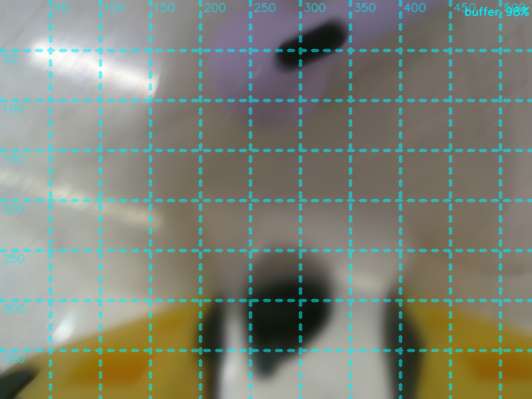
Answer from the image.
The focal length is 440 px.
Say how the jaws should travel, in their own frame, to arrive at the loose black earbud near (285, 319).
0.4 centimetres left, 0.8 centimetres up and 0.7 centimetres back to reach the loose black earbud near (285, 319).

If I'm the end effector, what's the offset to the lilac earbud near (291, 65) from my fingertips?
Move 0.2 centimetres left, 6.0 centimetres up and 2.2 centimetres back.

